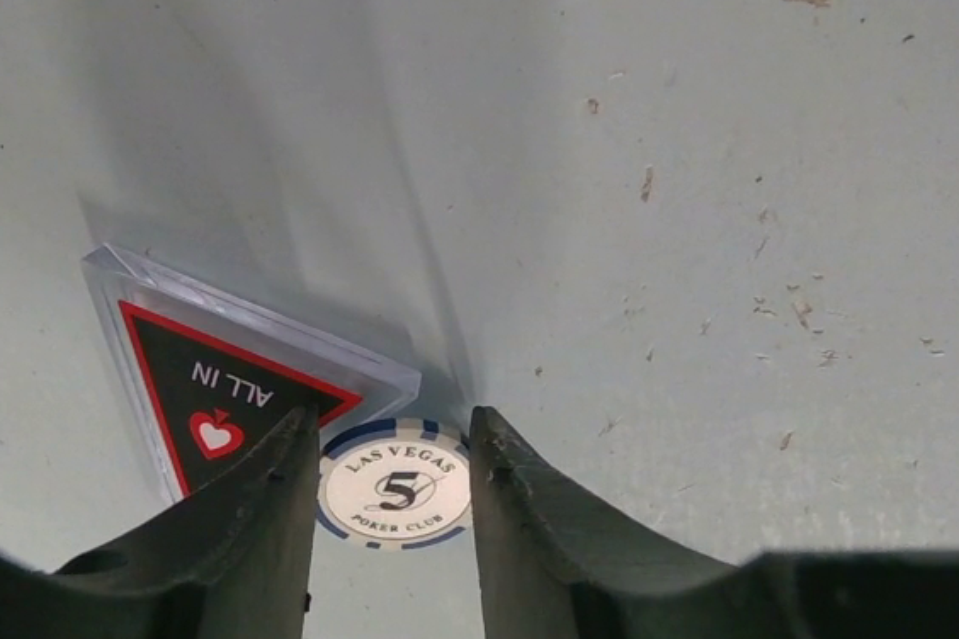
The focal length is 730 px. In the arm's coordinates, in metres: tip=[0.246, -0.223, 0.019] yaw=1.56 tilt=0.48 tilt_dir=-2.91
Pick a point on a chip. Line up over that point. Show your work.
Chip: pixel (395, 461)
Where the gripper would land: (396, 425)
Gap right in the picture ≈ 0.000 m
Gap up in the picture ≈ -0.008 m
Picture right, in the arm's axes = (cos(yaw), sin(yaw)) = (cos(1.56), sin(1.56)) = (0.011, 1.000)
Picture up, in the arm's axes = (-sin(yaw), cos(yaw)) = (-1.000, 0.011)
Move = gap right × picture right + gap up × picture up = 0.000 × (0.011, 1.000) + (-0.008) × (-1.000, 0.011) = (0.008, 0.000) m
Goal = tip + move = (0.246, -0.223) + (0.008, 0.000) = (0.254, -0.223) m
Distance to move = √(0.008² + 0.000²) = 0.008 m
Lined up to begin with (within 0.02 m)? 0.008 < 0.02, so yes
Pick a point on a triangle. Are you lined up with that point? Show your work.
Triangle: pixel (225, 393)
Where the gripper would land: (396, 425)
Gap right in the picture ≈ -0.036 m
Gap up in the picture ≈ 0.006 m
Picture right, in the arm's axes = (cos(yaw), sin(yaw)) = (cos(1.56), sin(1.56)) = (0.011, 1.000)
Picture up, in the arm's axes = (-sin(yaw), cos(yaw)) = (-1.000, 0.011)
Move = gap right × picture right + gap up × picture up = -0.036 × (0.011, 1.000) + 0.006 × (-1.000, 0.011) = (-0.006, -0.036) m
Goal = tip + move = (0.246, -0.223) + (-0.006, -0.036) = (0.240, -0.259) m
Distance to move = √((-0.006)² + (-0.036)²) = 0.036 m
Lined up (within 0.02 m)? 0.036 ≥ 0.02, so no
